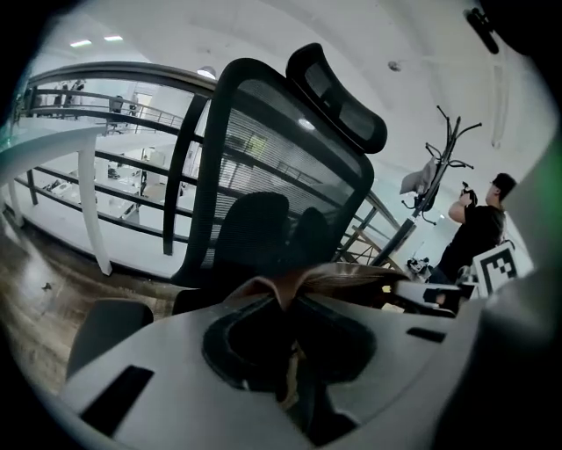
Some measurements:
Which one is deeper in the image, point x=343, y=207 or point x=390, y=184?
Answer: point x=390, y=184
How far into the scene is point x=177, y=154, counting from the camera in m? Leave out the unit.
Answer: 0.42
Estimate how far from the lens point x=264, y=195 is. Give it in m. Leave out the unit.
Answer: 0.26
